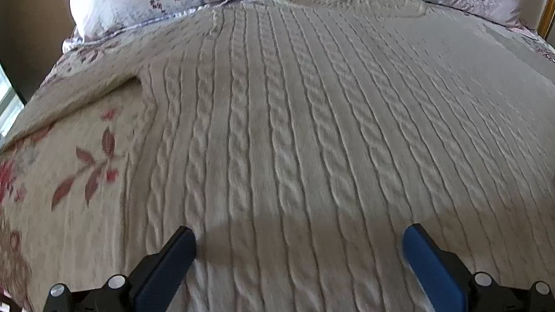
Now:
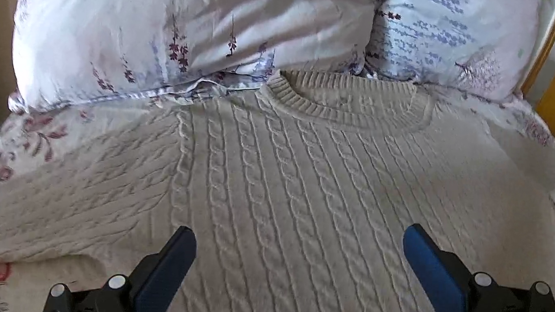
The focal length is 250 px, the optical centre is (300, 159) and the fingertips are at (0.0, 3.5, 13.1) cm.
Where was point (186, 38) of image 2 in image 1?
out of view
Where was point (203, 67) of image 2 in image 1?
out of view
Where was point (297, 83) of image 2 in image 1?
out of view
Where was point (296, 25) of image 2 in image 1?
out of view
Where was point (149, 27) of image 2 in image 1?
out of view
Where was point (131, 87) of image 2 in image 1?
[176, 4]
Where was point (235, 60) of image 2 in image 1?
out of view
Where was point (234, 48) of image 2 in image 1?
out of view
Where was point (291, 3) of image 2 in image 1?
out of view
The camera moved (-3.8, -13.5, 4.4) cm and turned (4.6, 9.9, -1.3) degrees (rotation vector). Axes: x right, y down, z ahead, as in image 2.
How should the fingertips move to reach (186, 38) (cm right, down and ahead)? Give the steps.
Match in image 1: out of view, so can't triangulate
Depth by eye: about 20.7 cm
Right of the camera: about -11.2 cm
Down from the camera: about -11.9 cm
From the fingertips = (right, down, depth) - fingertips = (-11.2, -11.9, 20.7) - (0.0, 3.5, 13.1) = (-11.2, -15.4, 7.6) cm
Is that point where the fingertips would close? no
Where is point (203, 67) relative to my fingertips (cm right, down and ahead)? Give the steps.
Match in image 1: out of view, so can't triangulate
Depth by eye: about 24.3 cm
Right of the camera: about -10.6 cm
Down from the camera: about -9.9 cm
From the fingertips = (right, down, depth) - fingertips = (-10.6, -9.9, 24.3) - (0.0, 3.5, 13.1) = (-10.6, -13.4, 11.2) cm
Is that point where the fingertips would close? no
